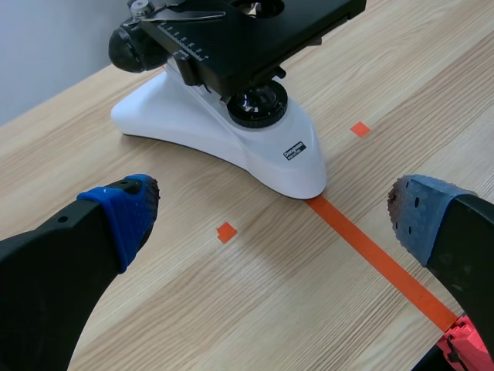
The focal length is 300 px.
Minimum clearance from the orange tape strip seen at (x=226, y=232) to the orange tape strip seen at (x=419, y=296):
9 cm
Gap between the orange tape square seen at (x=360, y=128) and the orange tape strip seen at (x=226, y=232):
20 cm
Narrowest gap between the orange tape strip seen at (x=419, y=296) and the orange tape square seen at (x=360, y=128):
10 cm
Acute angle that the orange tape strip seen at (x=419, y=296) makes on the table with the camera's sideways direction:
52 deg
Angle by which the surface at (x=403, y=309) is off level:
0 deg
